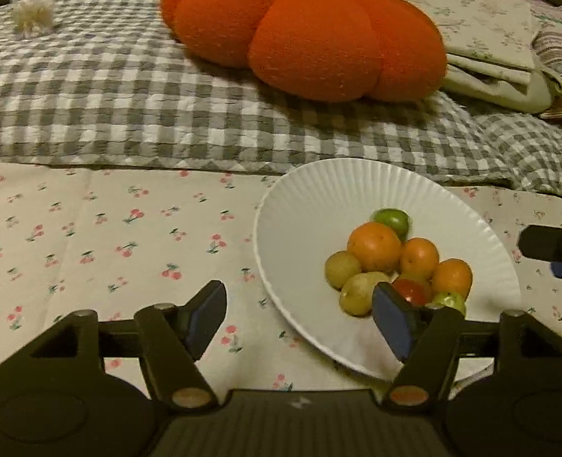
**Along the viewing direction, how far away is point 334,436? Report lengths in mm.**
Close to 53 millimeters.

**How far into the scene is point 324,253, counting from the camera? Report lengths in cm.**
Close to 28.0 centimeters.

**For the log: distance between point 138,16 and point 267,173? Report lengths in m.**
Straight line: 0.401 meters.

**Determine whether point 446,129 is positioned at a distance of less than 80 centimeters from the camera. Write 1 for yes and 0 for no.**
1

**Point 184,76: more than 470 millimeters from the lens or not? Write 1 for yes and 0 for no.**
0

